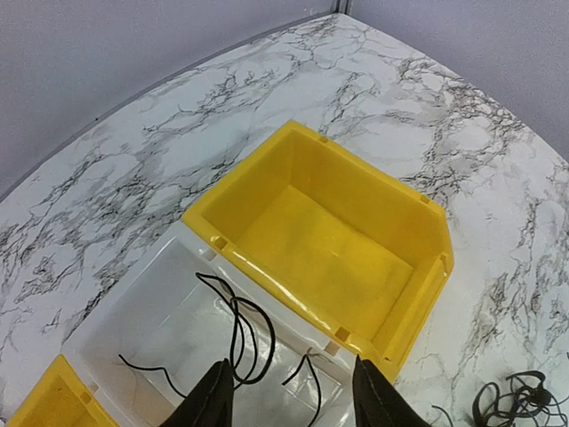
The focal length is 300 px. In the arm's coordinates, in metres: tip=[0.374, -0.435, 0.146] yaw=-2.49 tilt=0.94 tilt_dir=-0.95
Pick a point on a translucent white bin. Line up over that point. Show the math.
Translucent white bin: pixel (161, 318)
Where the gripper would land: (286, 374)
Gap right in the image ~ -0.099 m
Gap up in the image ~ 0.039 m
Image right, in the arm's axes = (cos(yaw), sin(yaw)) = (cos(-2.49), sin(-2.49)) = (-0.795, -0.606)
Image up, in the arm's axes = (-sin(yaw), cos(yaw)) = (0.606, -0.795)
Move = gap right * image right + gap up * image up = -0.099 * (-0.795, -0.606) + 0.039 * (0.606, -0.795) = (0.102, 0.029) m
Target = tip + move = (0.374, -0.435) + (0.102, 0.029) = (0.476, -0.406) m
Length of the move = sqrt(0.102**2 + 0.029**2) = 0.106 m
Already lined up (within 0.02 m)? 0.106 >= 0.02, so no
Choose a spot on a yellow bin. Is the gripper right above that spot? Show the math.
Yellow bin: pixel (344, 244)
Where the gripper would land: (286, 374)
Gap right in the image ~ 0.052 m
Gap up in the image ~ 0.111 m
Image right, in the arm's axes = (cos(yaw), sin(yaw)) = (cos(-2.49), sin(-2.49)) = (-0.795, -0.606)
Image up, in the arm's axes = (-sin(yaw), cos(yaw)) = (0.606, -0.795)
Move = gap right * image right + gap up * image up = 0.052 * (-0.795, -0.606) + 0.111 * (0.606, -0.795) = (0.026, -0.120) m
Target = tip + move = (0.374, -0.435) + (0.026, -0.120) = (0.400, -0.555) m
Length of the move = sqrt(0.026**2 + (-0.120)**2) = 0.123 m
Lined up (within 0.02 m)? 0.123 >= 0.02, so no
